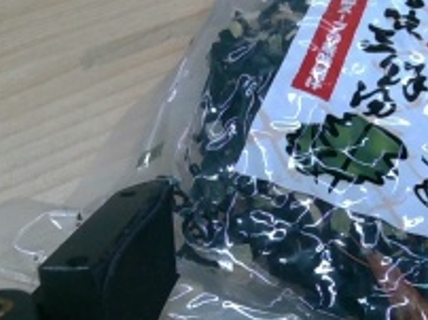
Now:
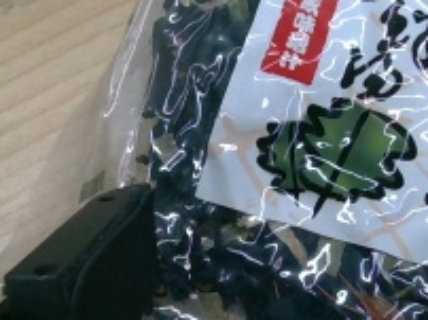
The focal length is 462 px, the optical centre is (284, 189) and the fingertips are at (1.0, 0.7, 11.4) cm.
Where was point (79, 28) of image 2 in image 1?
[142, 83]
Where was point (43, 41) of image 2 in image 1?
[114, 91]
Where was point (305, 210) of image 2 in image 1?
[323, 187]
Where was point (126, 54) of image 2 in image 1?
[188, 63]
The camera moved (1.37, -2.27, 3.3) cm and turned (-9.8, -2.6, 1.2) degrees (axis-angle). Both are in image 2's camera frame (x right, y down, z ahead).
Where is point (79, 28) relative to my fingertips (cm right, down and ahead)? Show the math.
Same point in image 1: (142, 83)
Lens distortion: small
With the camera's turn undone = (142, 83) rotated by (9.8, 2.6, -1.2) degrees = (154, 1)
Shift in x = 154 - 79 = 75 px
Pixels from centre = 154 - 284 = -130 px
Depth = (focal length * move right - pixels from centre * move ahead) / shift = (462 * 1.37 - (-130) * 3.3) / 75 = (632.94 - (-429)) / 75 = 1061.94 / 75 = 14.2 cm
Right of the camera = (x - centre x) * depth / focal length = (79 - 284) * 14.2 / 462 = -6.3 cm
Down from the camera = (y - centre y) * depth / focal length = (28 - 189) * 14.2 / 462 = -4.9 cm
From the fingertips = (right, down, depth) - fingertips = (-6.3, -4.9, 14.2) - (1.0, 0.7, 11.4) = (-7.3, -5.6, 2.8) cm
Between the fingers? no
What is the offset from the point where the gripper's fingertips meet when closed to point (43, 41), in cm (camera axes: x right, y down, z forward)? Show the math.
Same point in image 1: (114, 91)
Lens distortion: small
With the camera's turn undone = (114, 91) rotated by (9.8, 2.6, -1.2) degrees = (126, 10)
Shift in x = 126 - 43 = 83 px
Pixels from centre = 126 - 284 = -158 px
Depth = (focal length * move right - pixels from centre * move ahead) / shift = (462 * 1.37 - (-158) * 3.3) / 83 = (632.94 - (-521.4)) / 83 = 1154.34 / 83 = 13.9 cm
Right of the camera = (x - centre x) * depth / focal length = (43 - 284) * 13.9 / 462 = -7.3 cm
Down from the camera = (y - centre y) * depth / focal length = (41 - 189) * 13.9 / 462 = -4.5 cm
From the fingertips = (right, down, depth) - fingertips = (-7.3, -4.5, 13.9) - (1.0, 0.7, 11.4) = (-8.3, -5.2, 2.5) cm
Between the fingers? no
